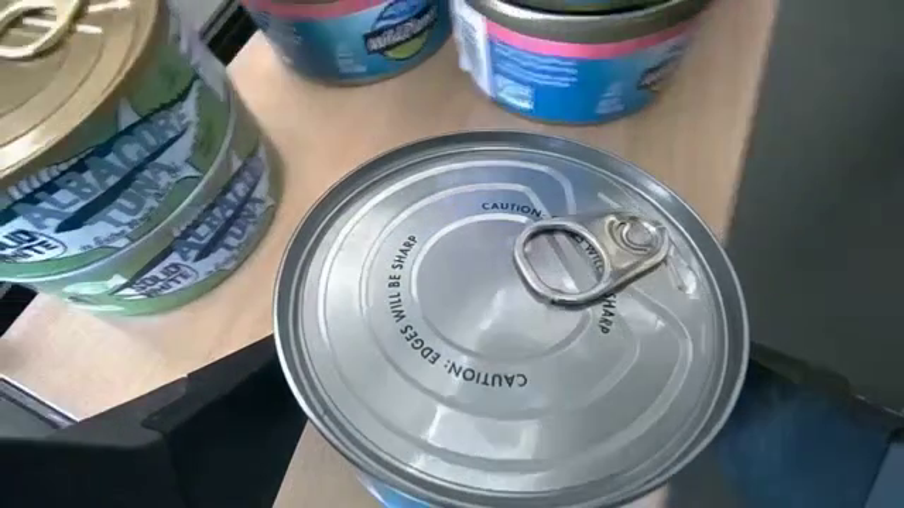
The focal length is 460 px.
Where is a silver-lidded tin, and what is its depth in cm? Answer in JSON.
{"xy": [510, 352], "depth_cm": 7.6}
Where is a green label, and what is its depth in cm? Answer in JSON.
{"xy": [98, 168], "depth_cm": 9.7}
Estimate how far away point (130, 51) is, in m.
0.099
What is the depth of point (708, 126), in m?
0.151
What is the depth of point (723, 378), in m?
0.074
